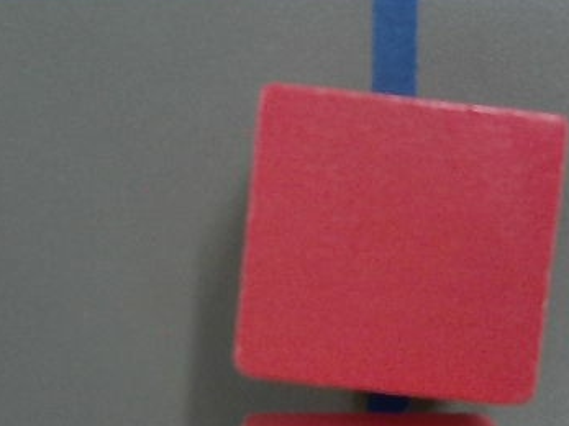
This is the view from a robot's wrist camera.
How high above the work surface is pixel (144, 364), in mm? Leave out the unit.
0
